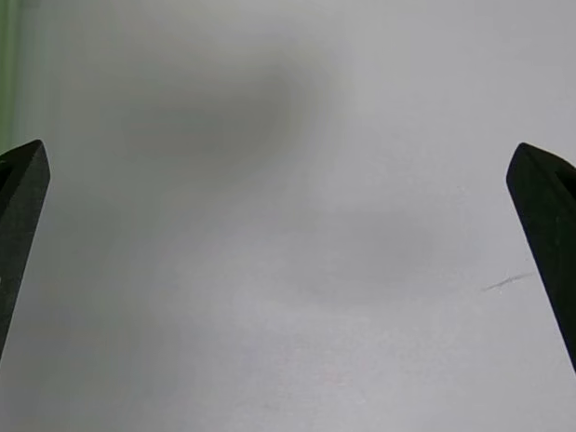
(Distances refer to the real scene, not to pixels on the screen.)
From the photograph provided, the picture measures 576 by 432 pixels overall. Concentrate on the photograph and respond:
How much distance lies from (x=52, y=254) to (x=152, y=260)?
0.04m

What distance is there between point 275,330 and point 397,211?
0.07 meters

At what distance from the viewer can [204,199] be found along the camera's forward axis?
0.775 ft

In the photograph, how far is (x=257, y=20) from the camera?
0.782 ft

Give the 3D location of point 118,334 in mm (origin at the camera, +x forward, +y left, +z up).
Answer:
(232, 66, -46)

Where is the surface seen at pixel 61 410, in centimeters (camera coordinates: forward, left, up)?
(22.9, 8.8, -7.5)

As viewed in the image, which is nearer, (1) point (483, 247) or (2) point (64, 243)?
(2) point (64, 243)

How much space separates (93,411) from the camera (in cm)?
23.1

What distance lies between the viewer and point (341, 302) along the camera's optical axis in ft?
0.81

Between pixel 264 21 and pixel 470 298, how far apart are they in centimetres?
13.9

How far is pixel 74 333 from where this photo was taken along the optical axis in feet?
0.75

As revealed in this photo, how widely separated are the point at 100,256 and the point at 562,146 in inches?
7.59

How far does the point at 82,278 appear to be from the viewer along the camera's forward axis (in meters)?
0.23

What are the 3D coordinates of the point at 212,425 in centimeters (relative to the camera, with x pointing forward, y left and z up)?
(23.9, 3.0, -8.2)

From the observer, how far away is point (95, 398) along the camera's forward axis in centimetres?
23.1

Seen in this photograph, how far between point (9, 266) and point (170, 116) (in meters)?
0.14

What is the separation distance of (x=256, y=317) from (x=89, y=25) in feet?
0.43

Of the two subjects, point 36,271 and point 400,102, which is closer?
point 36,271

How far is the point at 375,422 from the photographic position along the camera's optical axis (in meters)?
0.25

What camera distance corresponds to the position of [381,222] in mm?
249

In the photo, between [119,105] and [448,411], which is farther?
[448,411]
